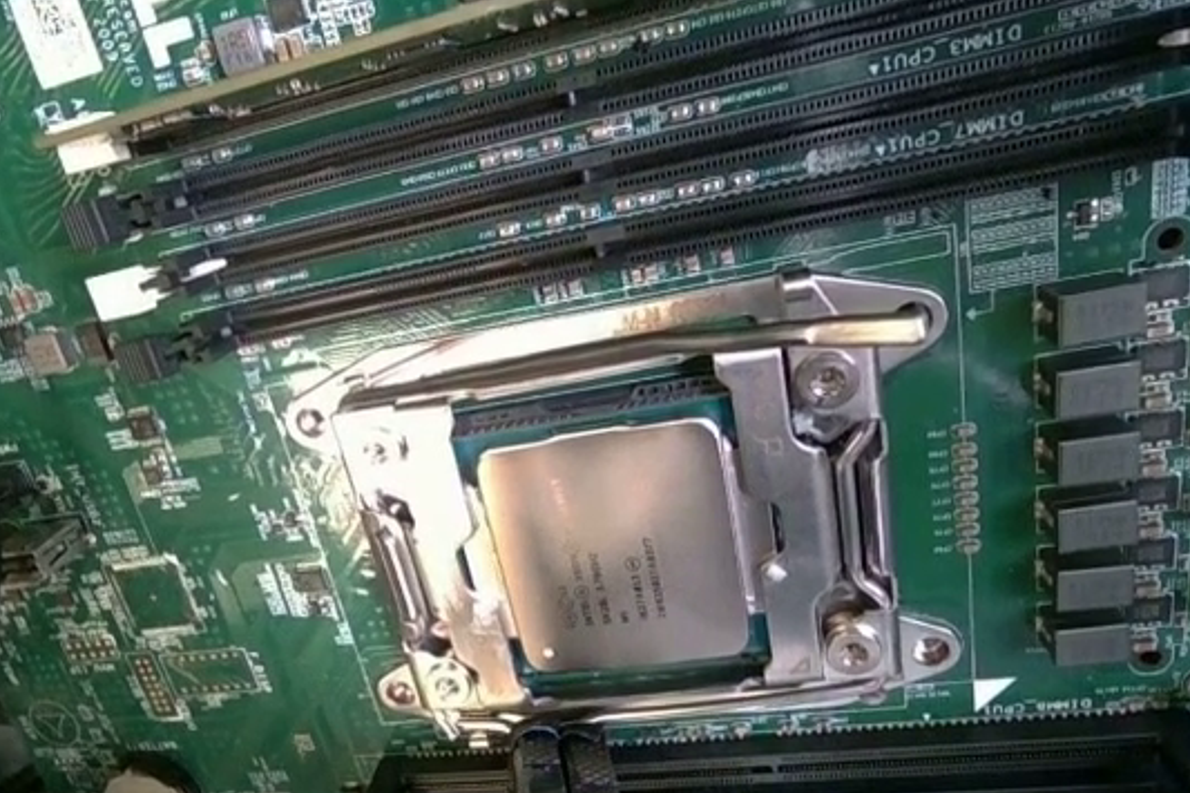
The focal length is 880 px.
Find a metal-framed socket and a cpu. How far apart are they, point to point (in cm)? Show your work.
Metal-framed socket: at (811, 441), depth: about 13.1 cm
Cpu: at (626, 548), depth: about 14.0 cm
Gap across the image: about 3.1 cm
Depth gap = 14.0 - 13.1 = 0.9 cm
Distance = sqrt(gap across the image^2 + depth gap^2) = sqrt(3.1^2 + 0.9^2) = 3.2 cm
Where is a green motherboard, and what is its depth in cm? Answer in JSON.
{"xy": [199, 586], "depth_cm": 17.1}
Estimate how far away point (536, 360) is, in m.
0.136
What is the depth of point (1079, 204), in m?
0.115
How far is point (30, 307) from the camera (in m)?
0.153
